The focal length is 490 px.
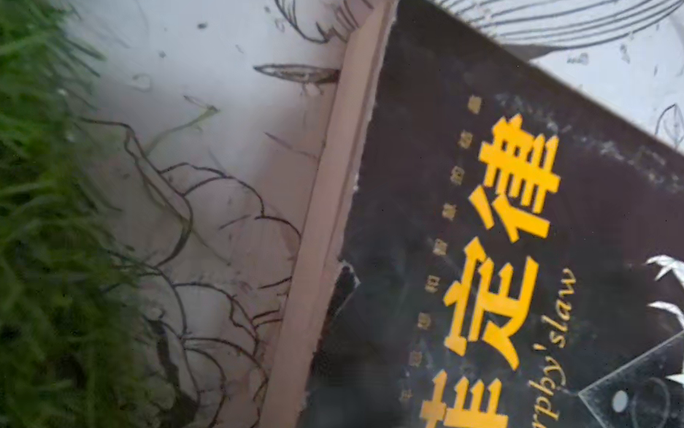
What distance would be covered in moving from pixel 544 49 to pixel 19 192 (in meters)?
0.145

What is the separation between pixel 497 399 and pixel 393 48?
8.4 centimetres

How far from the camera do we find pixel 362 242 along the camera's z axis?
104 mm

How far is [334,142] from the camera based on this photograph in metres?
0.119

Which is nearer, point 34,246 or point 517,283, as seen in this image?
point 34,246

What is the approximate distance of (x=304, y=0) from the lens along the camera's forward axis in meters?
0.125

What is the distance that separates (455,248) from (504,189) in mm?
20

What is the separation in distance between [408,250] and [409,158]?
0.019 m

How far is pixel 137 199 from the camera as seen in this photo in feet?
0.354

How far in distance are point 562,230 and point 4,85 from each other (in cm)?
12.4

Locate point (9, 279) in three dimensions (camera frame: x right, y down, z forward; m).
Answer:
(-0.047, 0.009, 0.072)

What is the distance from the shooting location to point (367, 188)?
0.104 m

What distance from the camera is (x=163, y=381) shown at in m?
0.108

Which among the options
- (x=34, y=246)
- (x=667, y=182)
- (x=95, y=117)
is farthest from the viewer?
(x=667, y=182)

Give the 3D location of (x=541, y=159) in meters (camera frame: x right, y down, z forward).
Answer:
(0.052, -0.013, 0.126)

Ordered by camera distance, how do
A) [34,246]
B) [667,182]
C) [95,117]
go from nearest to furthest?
1. [34,246]
2. [95,117]
3. [667,182]

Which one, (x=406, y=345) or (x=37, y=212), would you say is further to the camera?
(x=406, y=345)

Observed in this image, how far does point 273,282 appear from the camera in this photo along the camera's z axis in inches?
4.67

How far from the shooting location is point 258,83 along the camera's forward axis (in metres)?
0.119

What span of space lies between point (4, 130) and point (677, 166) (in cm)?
16.9

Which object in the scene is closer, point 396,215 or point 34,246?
point 34,246

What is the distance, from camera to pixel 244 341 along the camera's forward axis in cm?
11.5

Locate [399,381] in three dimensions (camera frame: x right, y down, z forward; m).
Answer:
(0.013, 0.036, 0.109)
